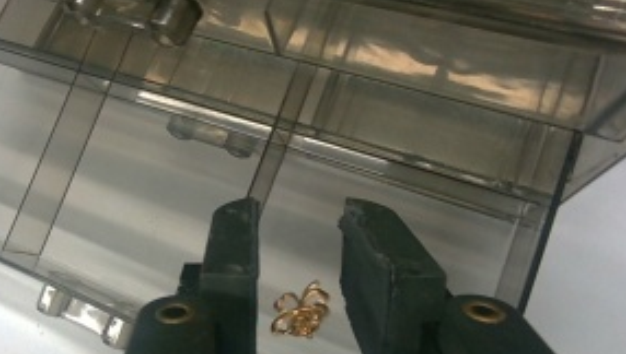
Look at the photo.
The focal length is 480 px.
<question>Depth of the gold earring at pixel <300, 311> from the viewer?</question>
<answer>I'd estimate 5.1 in.</answer>
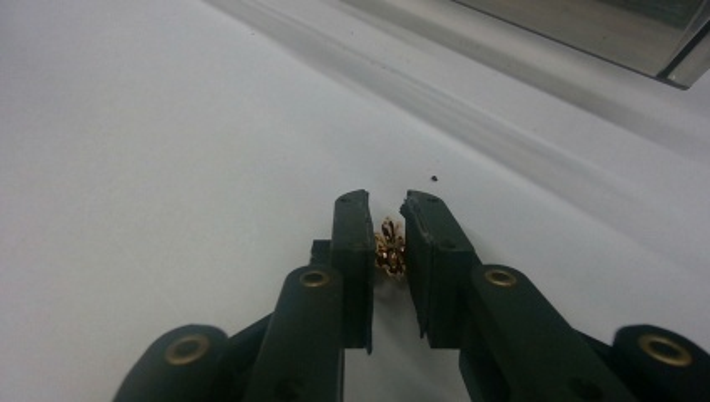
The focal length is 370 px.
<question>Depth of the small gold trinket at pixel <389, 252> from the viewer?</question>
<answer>I'd estimate 3.7 in.</answer>
